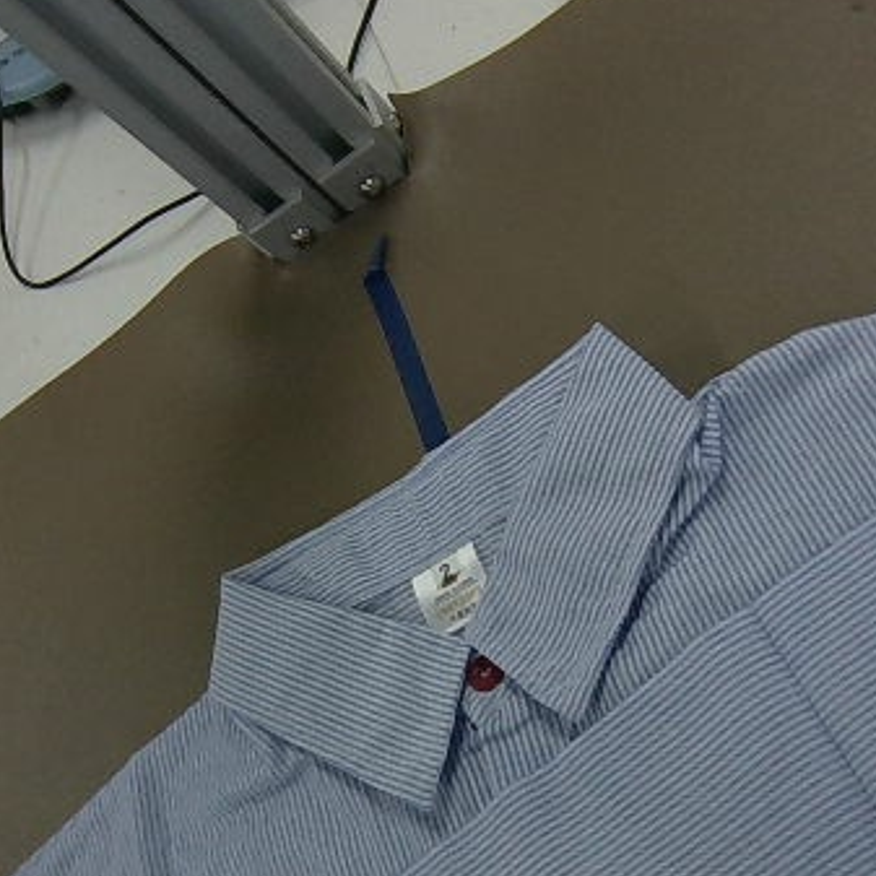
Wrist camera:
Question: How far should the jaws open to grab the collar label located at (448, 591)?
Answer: In reality, the collar label located at (448, 591) is 2.4 cm wide.

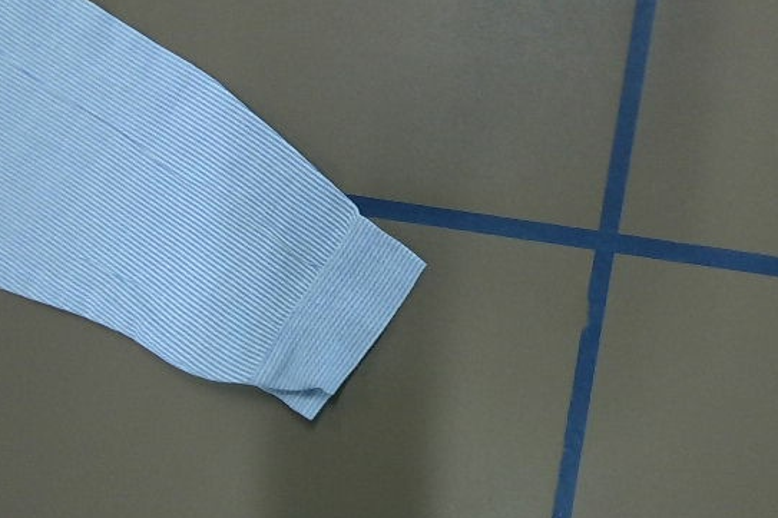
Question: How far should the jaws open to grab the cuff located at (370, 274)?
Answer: In reality, the cuff located at (370, 274) is 4.3 cm wide.

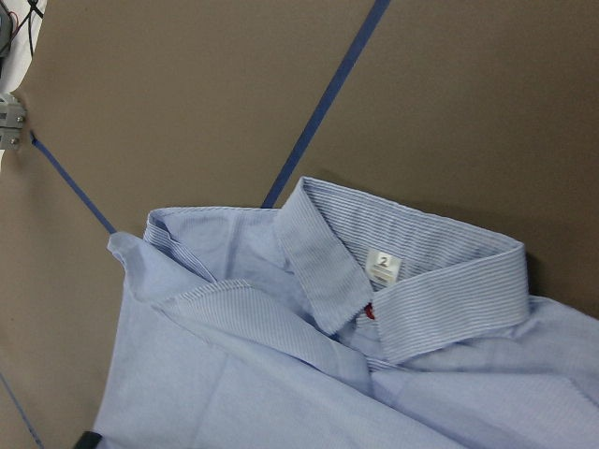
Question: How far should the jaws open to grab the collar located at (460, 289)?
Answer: In reality, the collar located at (460, 289) is 9.2 cm wide.

